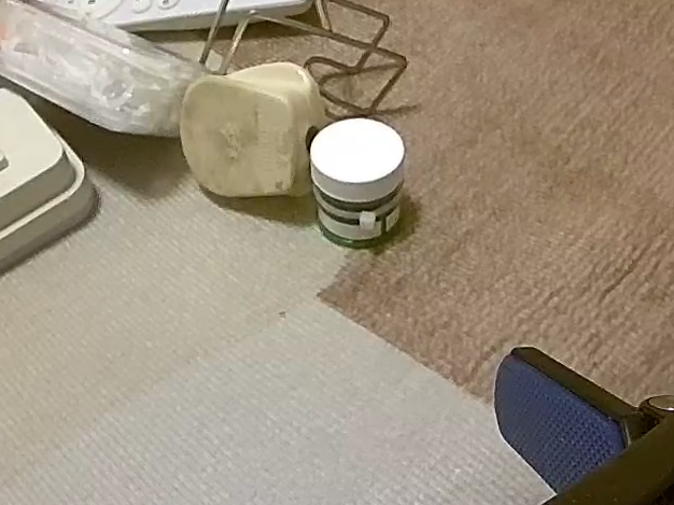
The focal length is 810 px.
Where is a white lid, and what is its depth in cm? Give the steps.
Position in the image: (357, 156)
Endpoints: (310, 160), (404, 160)
Size in the image = 404 - 310 = 94 px
Real size ≈ 3.1 cm
Distance = focal length * real size / size in the image = 810 * 3.1 / 94 = 26.7 cm
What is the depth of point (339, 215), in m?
0.268
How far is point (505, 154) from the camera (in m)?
0.295
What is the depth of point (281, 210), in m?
0.293
